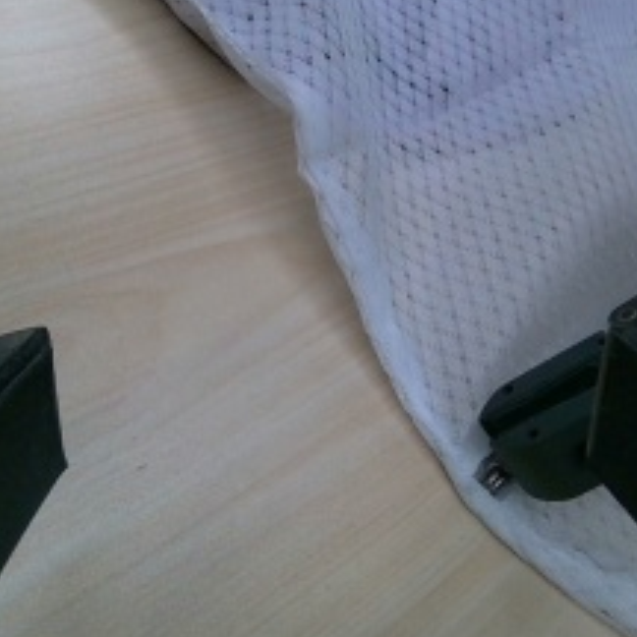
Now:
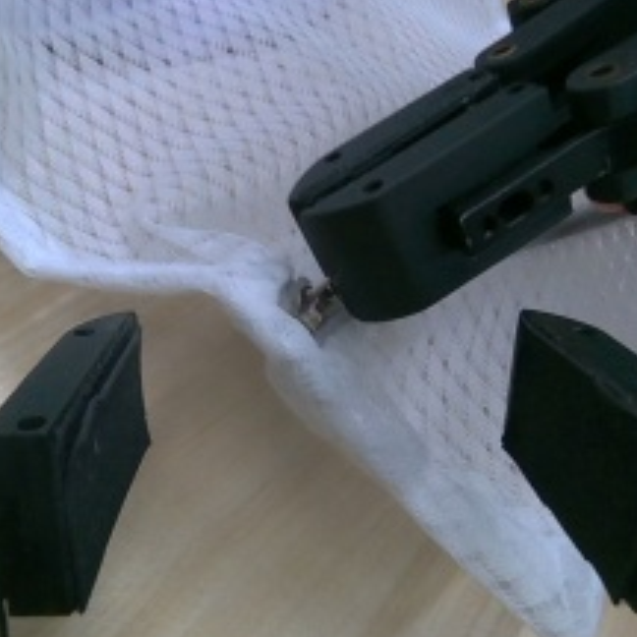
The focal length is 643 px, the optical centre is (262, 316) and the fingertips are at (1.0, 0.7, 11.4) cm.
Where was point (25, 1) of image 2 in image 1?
[374, 120]
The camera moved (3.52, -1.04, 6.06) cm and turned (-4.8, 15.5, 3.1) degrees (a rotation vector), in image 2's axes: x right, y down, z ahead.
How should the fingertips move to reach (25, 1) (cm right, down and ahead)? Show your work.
In image 1: (374, 120)
Lens distortion: small
Corrected for the turn = (374, 120) rotated by (4.8, -15.5, -3.1) degrees = (187, 60)
Shift in x = 187 - 25 = 162 px
Pixels from centre = 187 - 262 = -75 px
Depth = (focal length * move right - pixels from centre * move ahead) / shift = (643 * 3.52 - (-75) * 6.06) / 162 = (2263.36 - (-454.5)) / 162 = 2717.86 / 162 = 16.8 cm
Right of the camera = (x - centre x) * depth / focal length = (25 - 262) * 16.8 / 643 = -6.2 cm
Down from the camera = (y - centre y) * depth / focal length = (1 - 316) * 16.8 / 643 = -8.2 cm
From the fingertips = (right, down, depth) - fingertips = (-6.2, -8.2, 16.8) - (1.0, 0.7, 11.4) = (-7.2, -8.9, 5.4) cm
Would closing now pinch that exact spot? no
